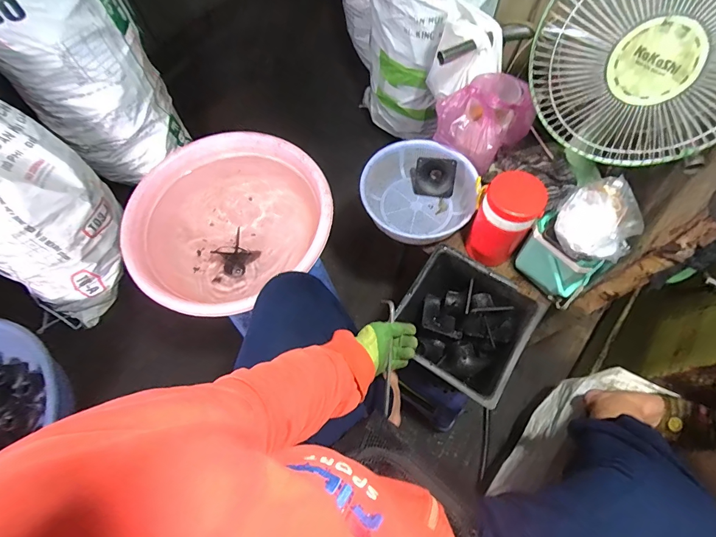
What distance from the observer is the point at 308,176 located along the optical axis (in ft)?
2.766

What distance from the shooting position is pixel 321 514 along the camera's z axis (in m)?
0.227

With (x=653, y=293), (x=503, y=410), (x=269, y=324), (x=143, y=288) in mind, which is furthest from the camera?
(x=503, y=410)

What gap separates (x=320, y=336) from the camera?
24.00 inches

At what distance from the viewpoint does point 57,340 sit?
1.426m

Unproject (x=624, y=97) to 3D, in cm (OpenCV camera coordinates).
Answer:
(41.0, -26.2, 58.0)

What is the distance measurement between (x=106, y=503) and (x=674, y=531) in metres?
0.500

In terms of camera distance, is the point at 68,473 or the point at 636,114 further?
the point at 636,114

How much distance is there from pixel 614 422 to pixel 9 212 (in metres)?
1.451

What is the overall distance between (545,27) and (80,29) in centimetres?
118.8

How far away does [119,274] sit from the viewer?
1332 millimetres

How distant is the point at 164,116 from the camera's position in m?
1.356

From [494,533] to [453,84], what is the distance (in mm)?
956

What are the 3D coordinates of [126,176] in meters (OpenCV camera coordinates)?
(-0.887, -0.352, 1.452)

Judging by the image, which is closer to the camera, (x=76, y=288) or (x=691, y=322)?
(x=691, y=322)

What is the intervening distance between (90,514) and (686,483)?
544 millimetres

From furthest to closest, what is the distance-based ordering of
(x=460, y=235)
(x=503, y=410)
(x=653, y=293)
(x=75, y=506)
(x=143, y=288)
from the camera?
(x=503, y=410)
(x=653, y=293)
(x=460, y=235)
(x=143, y=288)
(x=75, y=506)

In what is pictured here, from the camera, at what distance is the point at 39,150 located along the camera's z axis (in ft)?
3.546

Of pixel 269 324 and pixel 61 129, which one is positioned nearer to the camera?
pixel 269 324

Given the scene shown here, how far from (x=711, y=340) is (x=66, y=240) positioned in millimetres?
1601

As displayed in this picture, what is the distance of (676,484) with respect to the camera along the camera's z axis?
0.404 metres

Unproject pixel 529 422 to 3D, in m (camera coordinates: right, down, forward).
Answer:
(0.436, 0.393, 0.962)

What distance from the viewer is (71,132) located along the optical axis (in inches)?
53.15
